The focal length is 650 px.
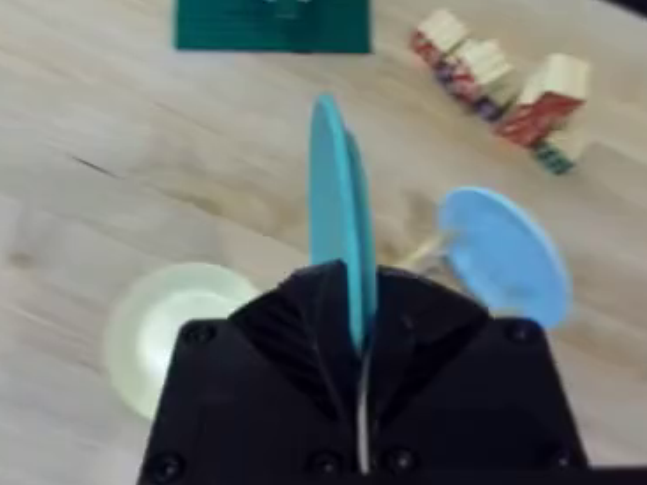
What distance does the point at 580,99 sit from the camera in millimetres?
439

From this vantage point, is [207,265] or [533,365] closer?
[533,365]

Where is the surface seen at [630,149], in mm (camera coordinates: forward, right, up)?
(535, 261, 80)

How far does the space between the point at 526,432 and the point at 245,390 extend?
55 mm

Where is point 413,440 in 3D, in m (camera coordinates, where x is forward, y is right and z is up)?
(0.119, 0.017, -0.036)

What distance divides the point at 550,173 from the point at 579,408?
0.188m

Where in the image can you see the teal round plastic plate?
(334,207)

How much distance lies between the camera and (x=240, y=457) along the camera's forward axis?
11.6 centimetres

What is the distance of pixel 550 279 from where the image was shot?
0.399 meters

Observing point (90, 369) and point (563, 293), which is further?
point (90, 369)

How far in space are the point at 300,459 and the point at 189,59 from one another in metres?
0.458

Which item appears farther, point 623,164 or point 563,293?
point 623,164

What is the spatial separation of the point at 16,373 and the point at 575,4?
21.29 inches

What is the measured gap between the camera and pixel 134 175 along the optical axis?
495 mm

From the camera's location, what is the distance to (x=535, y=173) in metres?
0.522

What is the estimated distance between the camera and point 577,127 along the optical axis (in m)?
0.505

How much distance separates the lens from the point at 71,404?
1.486ft

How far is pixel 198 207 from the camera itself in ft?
1.617
